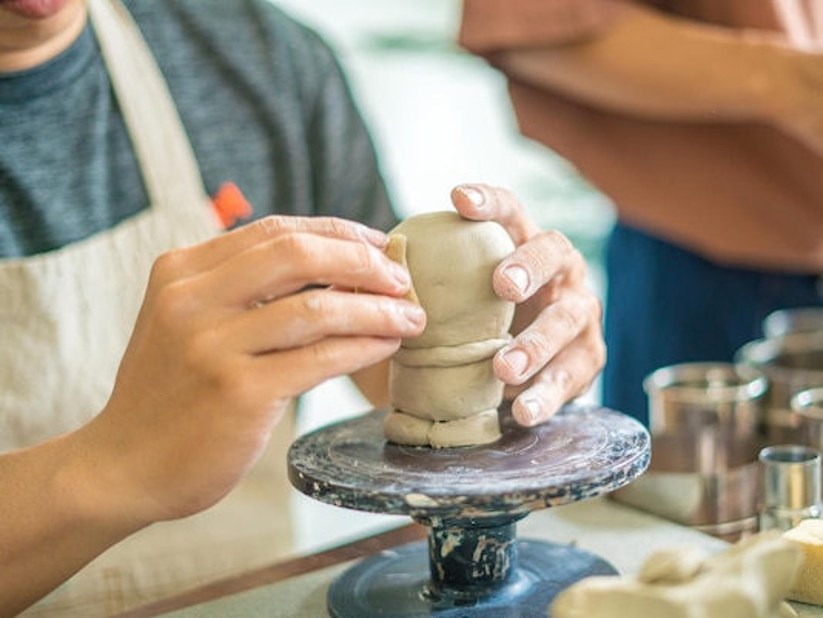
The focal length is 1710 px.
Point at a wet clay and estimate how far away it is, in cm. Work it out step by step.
Location: (452, 332)
Opposite edges: (443, 446), (455, 214)
Apparent size = sqrt((455 - 443)^2 + (446 - 214)^2) = 232 px
Physical size ≈ 9.8 cm
Depth = focal length * physical size / apparent size = 1710 * 9.8 / 232 = 72.2 cm
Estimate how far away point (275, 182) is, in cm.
94.0
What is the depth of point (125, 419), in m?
0.668
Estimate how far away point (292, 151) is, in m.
0.937
